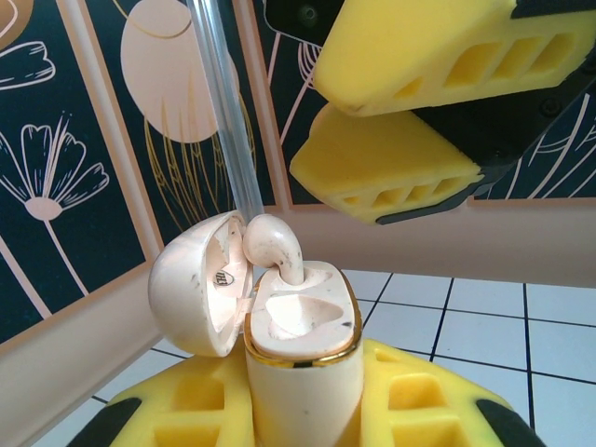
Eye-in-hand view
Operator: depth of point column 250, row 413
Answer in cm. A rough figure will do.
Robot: Roughly 7 cm
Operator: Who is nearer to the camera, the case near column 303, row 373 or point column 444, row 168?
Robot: The case near column 303, row 373
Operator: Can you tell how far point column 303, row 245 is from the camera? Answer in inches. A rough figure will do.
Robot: Roughly 32 in
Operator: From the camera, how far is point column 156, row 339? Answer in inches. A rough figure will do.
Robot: Roughly 24 in
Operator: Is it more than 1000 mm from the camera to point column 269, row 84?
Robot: No
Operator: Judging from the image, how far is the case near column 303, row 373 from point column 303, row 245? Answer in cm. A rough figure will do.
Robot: Roughly 75 cm
